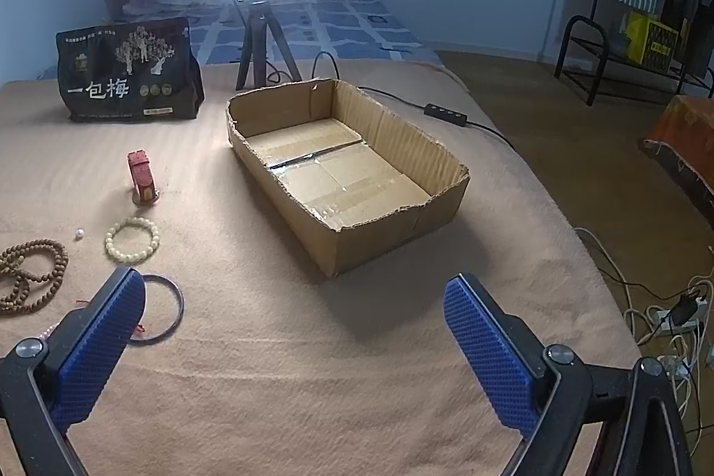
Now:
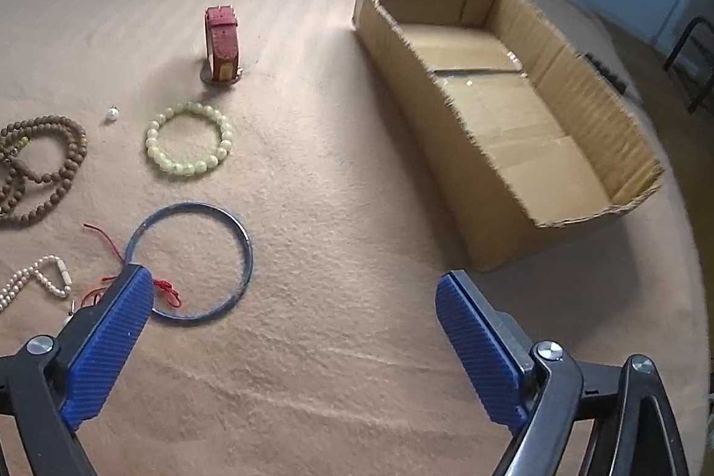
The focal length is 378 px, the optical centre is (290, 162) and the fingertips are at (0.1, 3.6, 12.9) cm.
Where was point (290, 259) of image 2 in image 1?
[206, 295]
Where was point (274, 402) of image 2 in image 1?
[212, 377]
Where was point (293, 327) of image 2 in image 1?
[214, 332]
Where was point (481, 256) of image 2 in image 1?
[326, 268]
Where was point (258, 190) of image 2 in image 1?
[180, 261]
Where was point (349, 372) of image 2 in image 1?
[254, 351]
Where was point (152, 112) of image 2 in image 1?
[106, 228]
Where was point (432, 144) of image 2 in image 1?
[282, 209]
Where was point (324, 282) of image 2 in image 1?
[228, 303]
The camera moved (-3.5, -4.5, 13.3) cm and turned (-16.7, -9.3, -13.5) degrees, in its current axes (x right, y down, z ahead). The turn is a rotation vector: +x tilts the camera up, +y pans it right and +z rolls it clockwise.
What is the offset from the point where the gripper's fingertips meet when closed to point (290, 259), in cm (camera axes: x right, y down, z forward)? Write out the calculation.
In image 1: (206, 295)
Lens distortion: too large to triangulate
Estimated depth ≈ 19.8 cm
Right of the camera = (x − centre x) × depth / focal length = (290 − 290) × 19.8 / 378 = 0.0 cm
Down from the camera = (y − centre y) × depth / focal length = (259 − 162) × 19.8 / 378 = 5.1 cm
From the fingertips = (right, down, depth) − fingertips = (0.0, 5.1, 19.8) − (0.1, 3.6, 12.9) = (-0.1, 1.5, 6.9) cm
Is that point where the fingertips would close? no
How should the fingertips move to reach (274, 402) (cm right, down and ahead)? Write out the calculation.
In image 1: (212, 377)
Lens distortion: noticeable, but triangulation still works here
Corrected for the turn = (212, 377) rotated by (16.7, 9.3, 13.5) degrees = (249, 232)
Shift in y = 232 − 402 = -170 px
Pixels from centre = 232 − 162 = 70 px
Depth = (focal length × move down − pixels from centre × move ahead) / shift = (378 × (-4.5) − 70 × 13.3) / (-170) = (-1701 − 931) / (-170) = -2632 / (-170) = 15.5 cm
Right of the camera ≈ -0.8 cm
Down from the camera ≈ 11.5 cm
From the fingertips = (right, down, depth) − fingertips = (-0.8, 11.5, 15.5) − (0.1, 3.6, 12.9) = (-0.9, 7.9, 2.6) cm
Is that point where the fingertips would close? no
